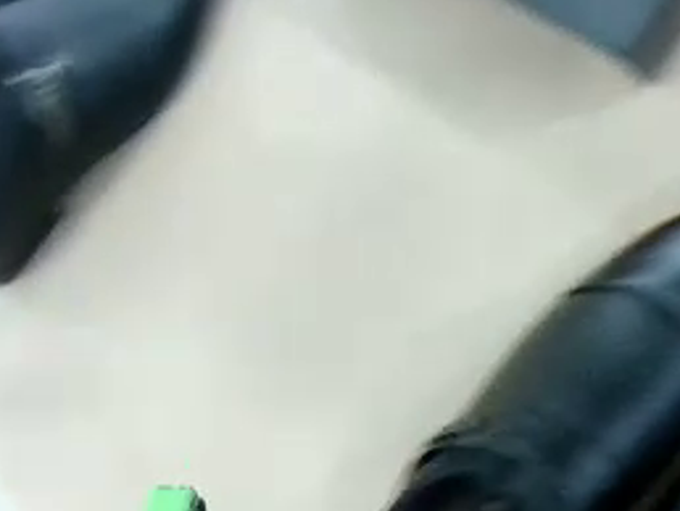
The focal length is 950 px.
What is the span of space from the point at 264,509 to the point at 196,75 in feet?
0.80

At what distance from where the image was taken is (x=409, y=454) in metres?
0.44

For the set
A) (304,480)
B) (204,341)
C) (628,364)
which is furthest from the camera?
(204,341)

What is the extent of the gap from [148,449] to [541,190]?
0.24 metres

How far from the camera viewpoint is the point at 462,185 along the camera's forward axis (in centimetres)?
46.6

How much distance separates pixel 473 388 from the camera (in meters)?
0.44

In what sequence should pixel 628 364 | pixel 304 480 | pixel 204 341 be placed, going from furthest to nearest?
pixel 204 341 > pixel 304 480 > pixel 628 364

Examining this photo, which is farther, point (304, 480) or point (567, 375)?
point (304, 480)

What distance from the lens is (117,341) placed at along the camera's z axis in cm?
51.0

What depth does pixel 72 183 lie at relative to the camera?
0.53 meters

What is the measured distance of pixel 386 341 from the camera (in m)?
0.46

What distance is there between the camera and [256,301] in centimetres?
48.7

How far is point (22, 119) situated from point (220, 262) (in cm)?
12.9

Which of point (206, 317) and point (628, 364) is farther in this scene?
point (206, 317)

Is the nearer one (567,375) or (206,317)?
(567,375)

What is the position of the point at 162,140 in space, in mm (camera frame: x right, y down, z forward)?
(-101, -64, 532)

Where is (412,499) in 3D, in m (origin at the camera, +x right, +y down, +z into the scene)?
(0.026, 0.092, 0.351)

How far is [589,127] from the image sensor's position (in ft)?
1.48

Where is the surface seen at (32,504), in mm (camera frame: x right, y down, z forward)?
(-173, 137, 502)

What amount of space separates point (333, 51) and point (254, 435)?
0.21 m

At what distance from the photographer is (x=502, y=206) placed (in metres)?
0.46

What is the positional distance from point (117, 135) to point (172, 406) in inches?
6.06

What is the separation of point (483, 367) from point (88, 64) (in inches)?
10.25
